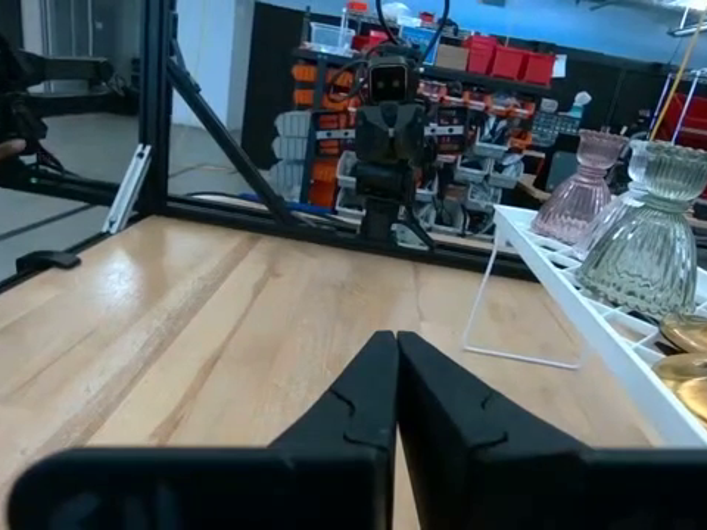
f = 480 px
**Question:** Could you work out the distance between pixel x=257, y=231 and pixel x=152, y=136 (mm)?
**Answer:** approximately 211 mm

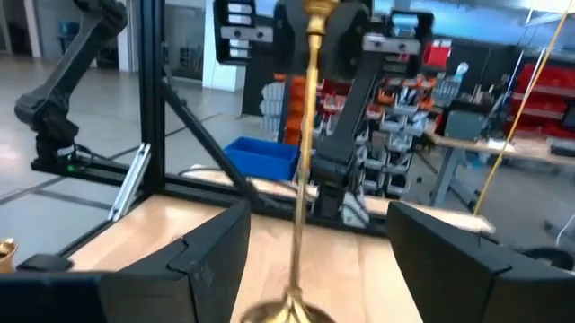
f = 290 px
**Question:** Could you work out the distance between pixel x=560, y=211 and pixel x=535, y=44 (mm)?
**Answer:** approximately 2503 mm

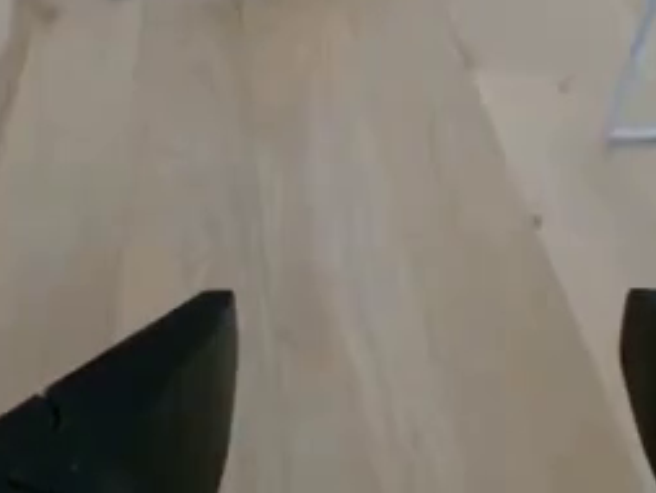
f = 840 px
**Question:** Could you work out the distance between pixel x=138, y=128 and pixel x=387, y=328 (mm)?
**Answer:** approximately 132 mm

